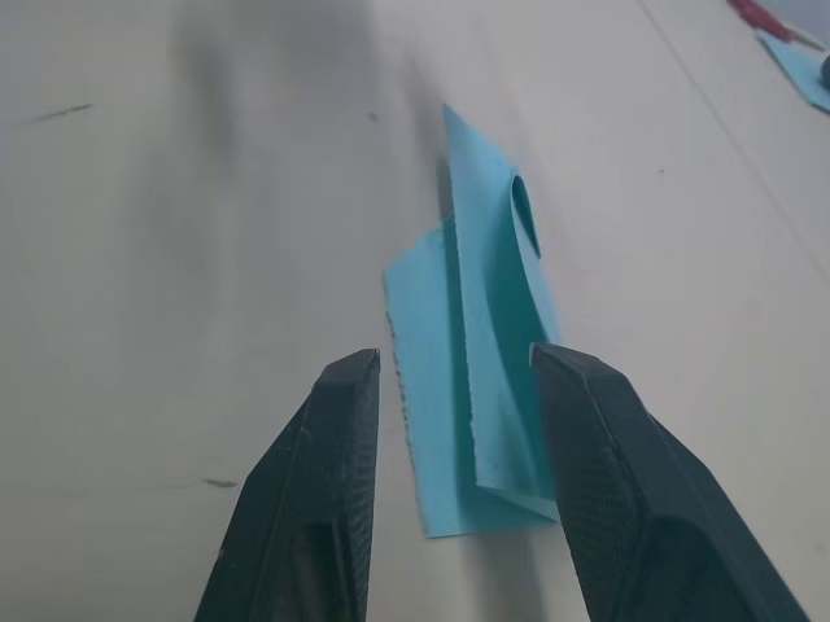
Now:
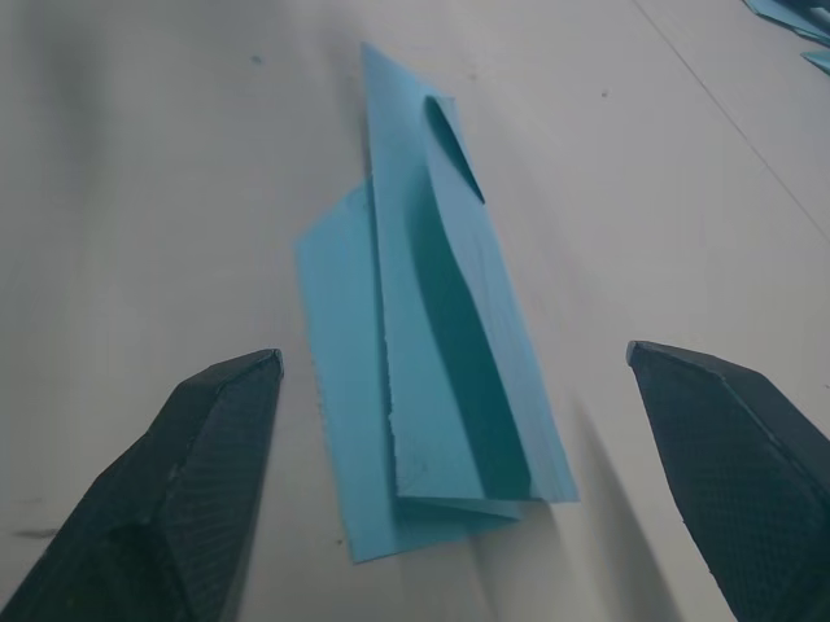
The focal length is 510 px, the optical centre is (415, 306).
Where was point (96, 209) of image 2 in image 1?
[216, 247]
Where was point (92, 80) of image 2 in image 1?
[219, 143]
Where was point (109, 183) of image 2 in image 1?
[226, 227]
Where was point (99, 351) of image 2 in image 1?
[212, 359]
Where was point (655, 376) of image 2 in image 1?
on the gripper
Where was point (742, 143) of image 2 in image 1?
[765, 229]
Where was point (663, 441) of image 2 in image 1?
on the gripper
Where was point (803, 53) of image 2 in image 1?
out of view
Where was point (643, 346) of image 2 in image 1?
on the gripper
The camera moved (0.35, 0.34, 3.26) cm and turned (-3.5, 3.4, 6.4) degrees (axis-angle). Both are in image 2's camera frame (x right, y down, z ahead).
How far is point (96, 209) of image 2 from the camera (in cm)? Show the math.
Match in image 1: (216, 247)
Lens distortion: small
With the camera's turn undone = (216, 247) rotated by (3.5, -3.4, -6.4) degrees = (171, 238)
Parallax in x = 171 - 96 = 75 px
Pixels from centre = 171 - 415 = -244 px
Depth = (focal length × move right - pixels from centre × move ahead) / parallax = (510 × 0.35 - (-244) × 3.26) / 75 = (178.5 - (-795.44)) / 75 = 973.94 / 75 = 13.0 cm
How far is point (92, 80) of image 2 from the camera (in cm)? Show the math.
Match in image 1: (219, 143)
Lens distortion: small
With the camera's turn undone = (219, 143) rotated by (3.5, -3.4, -6.4) degrees = (159, 129)
Parallax in x = 159 - 92 = 67 px
Pixels from centre = 159 - 415 = -256 px
Depth = (focal length × move right - pixels from centre × move ahead) / parallax = (510 × 0.35 - (-256) × 3.26) / 67 = (178.5 - (-834.56)) / 67 = 1013.06 / 67 = 15.1 cm
